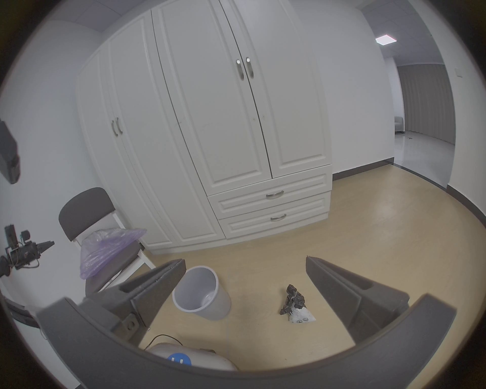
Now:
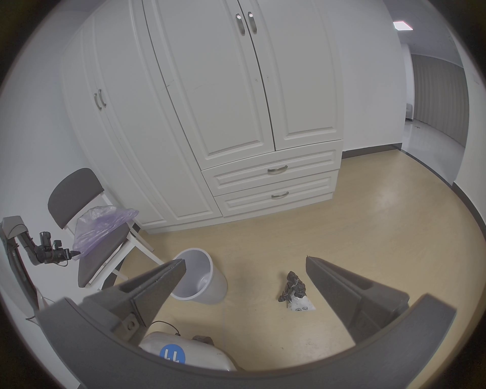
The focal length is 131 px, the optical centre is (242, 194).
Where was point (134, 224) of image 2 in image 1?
[141, 244]
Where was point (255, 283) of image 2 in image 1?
[257, 299]
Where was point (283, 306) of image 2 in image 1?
[285, 319]
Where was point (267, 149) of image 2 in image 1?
[265, 177]
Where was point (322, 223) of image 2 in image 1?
[319, 241]
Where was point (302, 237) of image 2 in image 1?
[300, 255]
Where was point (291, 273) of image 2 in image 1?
[290, 286]
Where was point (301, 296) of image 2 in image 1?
[300, 307]
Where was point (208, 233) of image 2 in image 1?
[212, 254]
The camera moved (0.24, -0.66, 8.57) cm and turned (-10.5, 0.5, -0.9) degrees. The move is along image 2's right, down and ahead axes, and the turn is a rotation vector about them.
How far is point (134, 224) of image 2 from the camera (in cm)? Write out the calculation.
Same point in image 1: (141, 244)
Lens distortion: too large to triangulate
Depth by eye ~ 107.9 cm
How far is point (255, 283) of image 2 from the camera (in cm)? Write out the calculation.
Same point in image 1: (257, 299)
Lens distortion: too large to triangulate
Depth by eye ~ 57.5 cm
